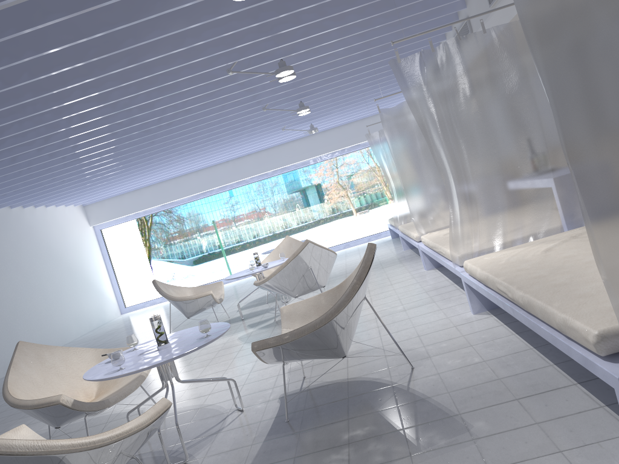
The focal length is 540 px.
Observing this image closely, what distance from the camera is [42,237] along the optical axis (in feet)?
31.3

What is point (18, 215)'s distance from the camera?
9046mm

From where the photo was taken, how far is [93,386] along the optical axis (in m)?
3.58

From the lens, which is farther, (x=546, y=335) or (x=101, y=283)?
(x=101, y=283)

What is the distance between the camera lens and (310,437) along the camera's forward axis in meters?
2.55

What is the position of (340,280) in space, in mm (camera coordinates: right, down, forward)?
(408, 642, 7163)

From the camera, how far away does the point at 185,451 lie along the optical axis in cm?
267

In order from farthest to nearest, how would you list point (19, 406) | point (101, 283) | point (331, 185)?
point (331, 185)
point (101, 283)
point (19, 406)

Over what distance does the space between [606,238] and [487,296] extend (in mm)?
1573

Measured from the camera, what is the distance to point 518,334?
3.08 metres

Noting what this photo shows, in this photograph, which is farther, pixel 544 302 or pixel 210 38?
pixel 210 38

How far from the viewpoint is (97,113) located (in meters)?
5.14

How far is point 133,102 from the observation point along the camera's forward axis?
511cm

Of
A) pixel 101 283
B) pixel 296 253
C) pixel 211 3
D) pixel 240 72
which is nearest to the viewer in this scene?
pixel 211 3

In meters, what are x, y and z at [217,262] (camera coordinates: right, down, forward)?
(-2.23, 0.74, 13.07)

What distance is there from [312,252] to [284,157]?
19.8ft

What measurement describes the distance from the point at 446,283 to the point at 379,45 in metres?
2.57

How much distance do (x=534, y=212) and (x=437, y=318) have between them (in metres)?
1.01

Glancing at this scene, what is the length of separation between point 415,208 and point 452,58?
248 centimetres

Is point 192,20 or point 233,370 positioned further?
point 233,370

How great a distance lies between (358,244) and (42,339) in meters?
6.09

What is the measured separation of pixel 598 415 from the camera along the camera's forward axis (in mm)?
1981

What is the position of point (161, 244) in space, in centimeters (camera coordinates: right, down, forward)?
(-364, 30, 1314)
